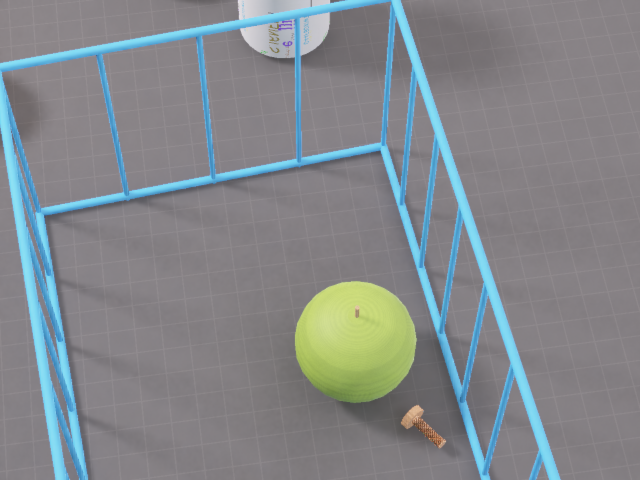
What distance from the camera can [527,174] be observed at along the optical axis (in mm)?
964

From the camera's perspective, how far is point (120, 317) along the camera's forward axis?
911 millimetres

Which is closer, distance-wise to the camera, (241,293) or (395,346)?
(395,346)

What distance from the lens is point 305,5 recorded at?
3.151 feet

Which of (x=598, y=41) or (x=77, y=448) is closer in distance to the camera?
(x=77, y=448)

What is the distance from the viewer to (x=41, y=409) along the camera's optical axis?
0.880m

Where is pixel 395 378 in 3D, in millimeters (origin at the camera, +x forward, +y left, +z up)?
(849, -42, -78)

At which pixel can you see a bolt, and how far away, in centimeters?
[421, 425], 86.7 centimeters

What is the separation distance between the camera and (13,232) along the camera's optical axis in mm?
940

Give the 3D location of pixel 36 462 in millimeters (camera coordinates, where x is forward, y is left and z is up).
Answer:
(864, 162, -127)

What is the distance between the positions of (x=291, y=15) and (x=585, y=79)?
0.843ft

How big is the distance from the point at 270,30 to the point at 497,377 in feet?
0.888

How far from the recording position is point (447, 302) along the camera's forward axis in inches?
34.08

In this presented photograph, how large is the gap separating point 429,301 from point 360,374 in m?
0.094

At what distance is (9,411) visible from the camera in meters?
0.879

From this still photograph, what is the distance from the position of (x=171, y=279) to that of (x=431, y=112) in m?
0.216

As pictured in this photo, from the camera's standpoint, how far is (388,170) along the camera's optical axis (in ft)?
3.147

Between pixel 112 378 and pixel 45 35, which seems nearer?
pixel 112 378
